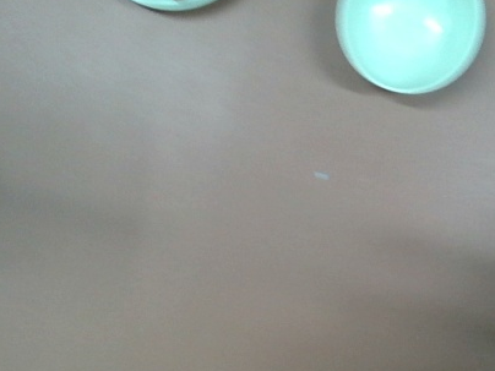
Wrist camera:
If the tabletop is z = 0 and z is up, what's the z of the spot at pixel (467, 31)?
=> approximately 4.6 cm
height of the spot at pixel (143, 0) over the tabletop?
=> approximately 1.9 cm
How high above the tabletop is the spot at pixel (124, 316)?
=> approximately 0.0 cm
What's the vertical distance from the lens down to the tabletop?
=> approximately 53.2 cm
